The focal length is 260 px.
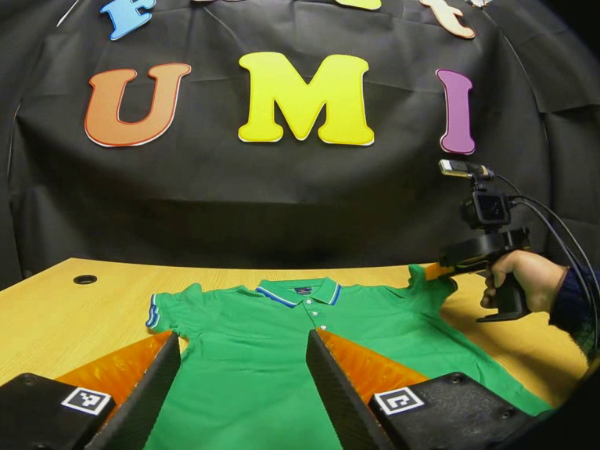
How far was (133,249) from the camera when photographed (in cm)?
55.6

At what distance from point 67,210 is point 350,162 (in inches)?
31.76

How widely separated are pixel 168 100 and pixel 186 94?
0.166 ft

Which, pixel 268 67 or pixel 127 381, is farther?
pixel 268 67

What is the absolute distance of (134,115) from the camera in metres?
0.487

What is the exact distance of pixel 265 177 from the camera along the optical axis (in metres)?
0.587

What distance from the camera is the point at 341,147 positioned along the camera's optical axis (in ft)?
1.975

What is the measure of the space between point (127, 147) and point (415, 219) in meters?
0.807

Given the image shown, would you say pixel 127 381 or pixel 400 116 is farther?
pixel 400 116

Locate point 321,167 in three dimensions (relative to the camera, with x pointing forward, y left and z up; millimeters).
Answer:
(604, -56, 158)

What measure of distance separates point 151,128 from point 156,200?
8.44 inches

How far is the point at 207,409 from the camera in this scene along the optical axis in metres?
0.158

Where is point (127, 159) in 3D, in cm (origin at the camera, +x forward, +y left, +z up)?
(50.2, 42.5, 19.2)

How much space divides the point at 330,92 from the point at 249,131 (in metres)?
0.246

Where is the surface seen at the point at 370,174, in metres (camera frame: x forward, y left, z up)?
(0.625, -0.187, 0.144)

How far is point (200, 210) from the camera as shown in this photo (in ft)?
1.882

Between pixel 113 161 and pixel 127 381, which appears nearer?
pixel 127 381

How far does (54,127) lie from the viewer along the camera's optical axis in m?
0.405

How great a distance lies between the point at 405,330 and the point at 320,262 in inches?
14.05

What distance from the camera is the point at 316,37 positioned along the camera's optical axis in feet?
1.716

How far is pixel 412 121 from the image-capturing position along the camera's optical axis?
61.1cm
